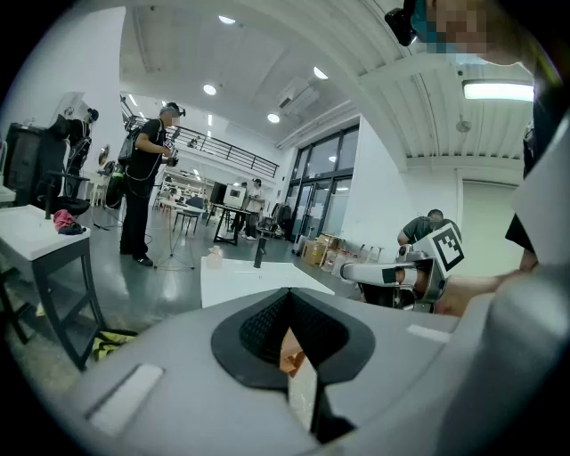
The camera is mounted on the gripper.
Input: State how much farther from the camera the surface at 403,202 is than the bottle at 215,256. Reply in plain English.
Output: I'd say 1.49 m.
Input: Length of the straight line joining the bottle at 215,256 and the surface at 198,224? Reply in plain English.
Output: ~3.54 m
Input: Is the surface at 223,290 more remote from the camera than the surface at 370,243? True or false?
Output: false
